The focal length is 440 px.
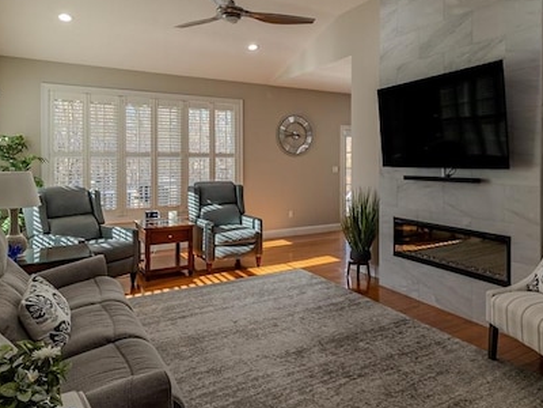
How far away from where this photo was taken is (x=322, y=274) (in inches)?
208

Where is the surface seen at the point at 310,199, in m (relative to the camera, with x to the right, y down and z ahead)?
(0.74, -0.09, 8.16)

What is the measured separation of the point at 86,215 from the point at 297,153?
154 inches

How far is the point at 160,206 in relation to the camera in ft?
22.9

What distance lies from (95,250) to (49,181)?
229cm

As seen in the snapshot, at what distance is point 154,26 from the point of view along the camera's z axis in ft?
17.7

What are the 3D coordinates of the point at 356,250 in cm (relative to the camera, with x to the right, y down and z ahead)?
(96, 53, 489)

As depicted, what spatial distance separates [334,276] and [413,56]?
2.56m

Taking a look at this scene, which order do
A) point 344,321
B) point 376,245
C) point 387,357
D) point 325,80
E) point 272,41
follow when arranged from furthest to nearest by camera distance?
point 325,80, point 272,41, point 376,245, point 344,321, point 387,357

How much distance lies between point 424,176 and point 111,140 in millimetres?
4576

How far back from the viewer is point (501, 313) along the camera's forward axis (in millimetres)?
2719

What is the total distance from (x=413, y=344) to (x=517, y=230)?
1.20m

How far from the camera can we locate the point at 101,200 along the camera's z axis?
6075 mm

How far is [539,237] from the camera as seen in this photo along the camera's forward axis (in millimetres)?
3144

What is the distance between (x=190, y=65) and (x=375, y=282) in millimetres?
4169

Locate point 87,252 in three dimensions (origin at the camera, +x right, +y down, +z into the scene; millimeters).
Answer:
(-1484, 391, 3659)

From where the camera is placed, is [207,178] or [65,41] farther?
[207,178]

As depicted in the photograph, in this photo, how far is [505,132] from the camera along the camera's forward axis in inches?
127

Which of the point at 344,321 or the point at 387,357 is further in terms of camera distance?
the point at 344,321

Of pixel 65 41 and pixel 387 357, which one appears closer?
pixel 387 357

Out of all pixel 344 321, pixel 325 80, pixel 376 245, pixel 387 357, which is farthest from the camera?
pixel 325 80

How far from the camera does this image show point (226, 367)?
2.93 metres

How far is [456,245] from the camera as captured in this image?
152 inches
